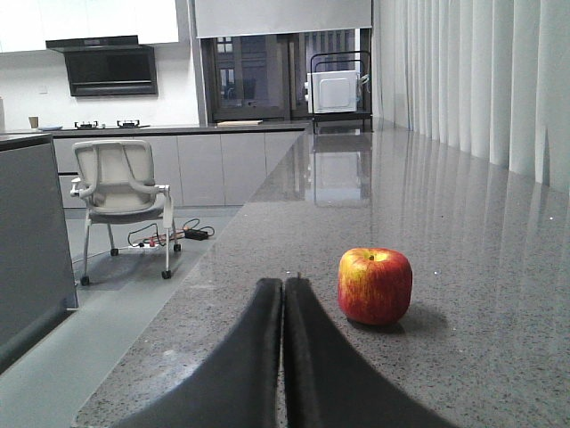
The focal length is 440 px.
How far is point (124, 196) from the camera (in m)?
2.687
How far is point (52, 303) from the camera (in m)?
2.210
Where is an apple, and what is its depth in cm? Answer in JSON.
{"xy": [375, 275], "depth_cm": 38.7}
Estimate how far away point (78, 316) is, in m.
2.310
